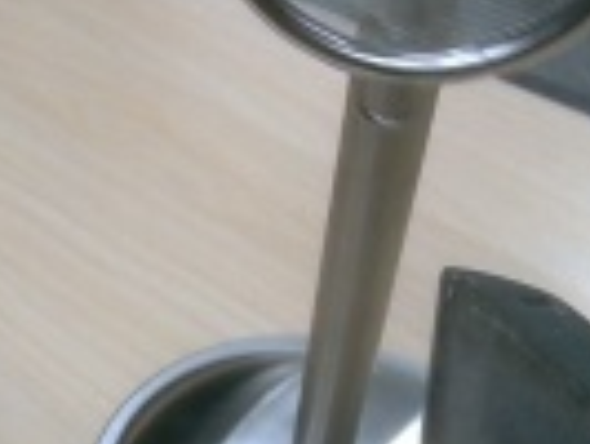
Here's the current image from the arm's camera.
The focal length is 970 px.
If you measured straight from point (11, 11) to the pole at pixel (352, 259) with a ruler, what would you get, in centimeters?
38 centimeters
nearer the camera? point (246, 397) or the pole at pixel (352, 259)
The pole at pixel (352, 259)
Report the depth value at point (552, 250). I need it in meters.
0.42 meters
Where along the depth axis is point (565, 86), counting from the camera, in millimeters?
1889 millimeters
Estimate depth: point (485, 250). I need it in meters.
0.42 meters
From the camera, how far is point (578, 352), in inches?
3 inches
